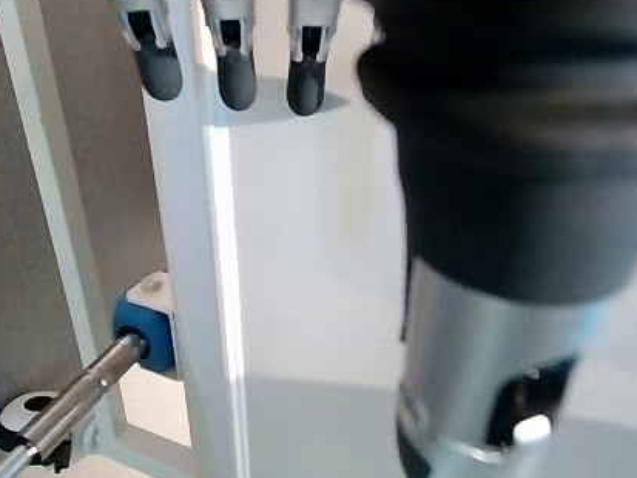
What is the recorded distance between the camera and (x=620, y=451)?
206 mm

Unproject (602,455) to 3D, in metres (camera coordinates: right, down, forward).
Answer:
(0.120, 0.092, 0.209)

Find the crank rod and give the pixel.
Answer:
(68, 406)

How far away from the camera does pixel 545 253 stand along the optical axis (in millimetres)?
69

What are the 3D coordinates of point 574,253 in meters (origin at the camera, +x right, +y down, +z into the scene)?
(0.036, 0.002, 0.070)

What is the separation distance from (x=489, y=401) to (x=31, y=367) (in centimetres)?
65.6

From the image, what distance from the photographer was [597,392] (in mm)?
200

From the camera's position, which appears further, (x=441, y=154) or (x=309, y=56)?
(x=309, y=56)

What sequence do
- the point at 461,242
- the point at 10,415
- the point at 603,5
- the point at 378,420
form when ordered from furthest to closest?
the point at 10,415, the point at 378,420, the point at 461,242, the point at 603,5

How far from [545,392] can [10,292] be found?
2.026 ft

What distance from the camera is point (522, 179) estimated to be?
0.06 meters

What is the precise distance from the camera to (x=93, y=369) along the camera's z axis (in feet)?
1.01

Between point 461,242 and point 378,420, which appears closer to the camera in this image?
point 461,242

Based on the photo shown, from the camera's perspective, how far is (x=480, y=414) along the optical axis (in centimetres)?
8.8

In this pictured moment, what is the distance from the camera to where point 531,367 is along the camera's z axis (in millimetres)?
82

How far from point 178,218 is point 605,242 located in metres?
0.21

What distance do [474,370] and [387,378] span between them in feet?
0.54

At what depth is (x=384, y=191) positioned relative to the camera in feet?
0.69

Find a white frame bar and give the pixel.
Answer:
[190, 330]
